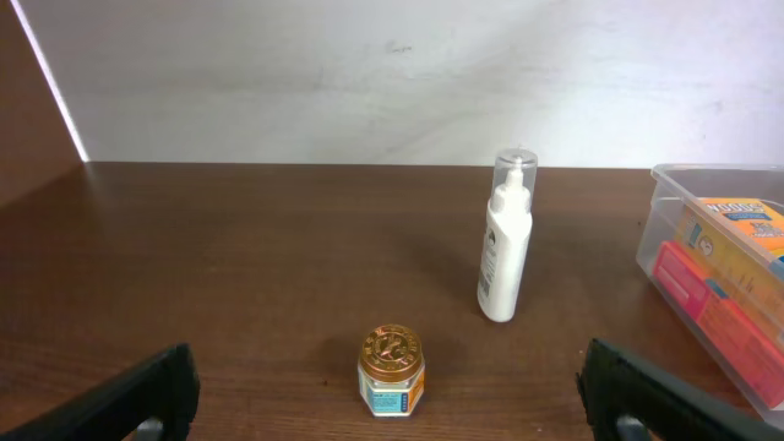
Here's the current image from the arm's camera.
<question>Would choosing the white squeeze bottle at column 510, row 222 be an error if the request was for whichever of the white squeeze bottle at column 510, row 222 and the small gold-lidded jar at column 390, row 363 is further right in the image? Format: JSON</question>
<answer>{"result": "no"}</answer>
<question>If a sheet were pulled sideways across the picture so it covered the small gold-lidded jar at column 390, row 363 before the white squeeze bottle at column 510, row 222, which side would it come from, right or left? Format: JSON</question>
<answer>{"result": "left"}</answer>
